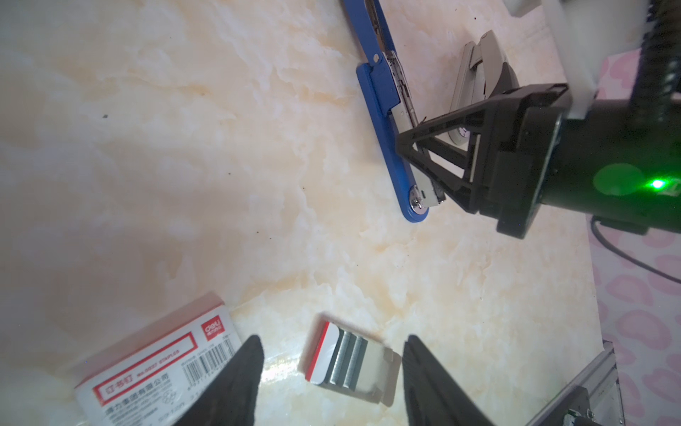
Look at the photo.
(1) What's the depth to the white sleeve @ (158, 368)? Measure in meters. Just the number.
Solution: 0.123
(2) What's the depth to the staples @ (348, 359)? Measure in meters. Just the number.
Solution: 0.184
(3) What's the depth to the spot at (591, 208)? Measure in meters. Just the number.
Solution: 0.126
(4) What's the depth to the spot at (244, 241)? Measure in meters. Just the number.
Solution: 0.161
